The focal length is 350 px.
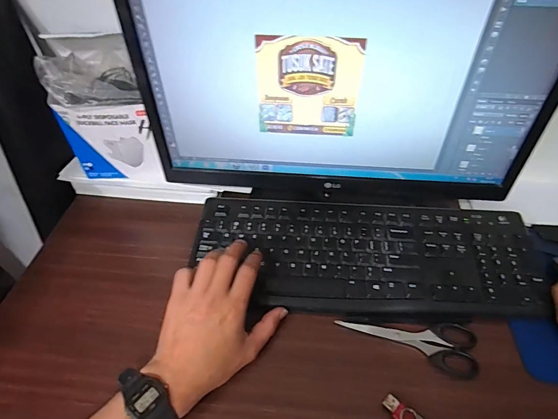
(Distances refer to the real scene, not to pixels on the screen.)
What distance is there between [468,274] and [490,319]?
2.15 inches

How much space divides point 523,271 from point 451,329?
0.407 ft

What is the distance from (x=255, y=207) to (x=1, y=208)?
1.690 ft

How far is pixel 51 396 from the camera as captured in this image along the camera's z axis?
375mm

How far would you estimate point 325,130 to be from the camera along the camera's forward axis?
40.1cm

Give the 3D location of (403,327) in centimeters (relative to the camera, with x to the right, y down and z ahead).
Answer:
(14.5, 13.6, 40.7)

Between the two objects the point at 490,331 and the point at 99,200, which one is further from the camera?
the point at 99,200

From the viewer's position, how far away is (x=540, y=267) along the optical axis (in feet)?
1.428

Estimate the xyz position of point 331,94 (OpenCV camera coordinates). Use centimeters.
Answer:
(5.6, -12.1, 37.0)

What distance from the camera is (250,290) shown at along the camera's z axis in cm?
37.8

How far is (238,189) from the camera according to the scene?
50.2 cm

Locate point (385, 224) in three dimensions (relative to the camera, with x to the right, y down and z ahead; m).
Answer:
(0.145, 0.020, 0.475)

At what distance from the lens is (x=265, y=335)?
1.278 ft

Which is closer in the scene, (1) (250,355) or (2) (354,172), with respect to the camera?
(1) (250,355)

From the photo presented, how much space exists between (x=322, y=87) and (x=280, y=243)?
0.202 meters

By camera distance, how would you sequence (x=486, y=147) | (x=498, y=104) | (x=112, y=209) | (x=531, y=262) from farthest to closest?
(x=112, y=209) → (x=531, y=262) → (x=486, y=147) → (x=498, y=104)

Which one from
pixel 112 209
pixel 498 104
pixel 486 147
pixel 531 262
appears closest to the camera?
pixel 498 104

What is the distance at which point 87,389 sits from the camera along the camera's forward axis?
1.258 ft

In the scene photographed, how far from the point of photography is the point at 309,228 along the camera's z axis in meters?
0.475

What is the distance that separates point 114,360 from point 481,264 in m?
0.446

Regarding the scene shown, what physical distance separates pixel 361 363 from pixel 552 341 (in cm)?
21.0

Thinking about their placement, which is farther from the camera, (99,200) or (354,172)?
(99,200)

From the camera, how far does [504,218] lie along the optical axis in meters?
0.476
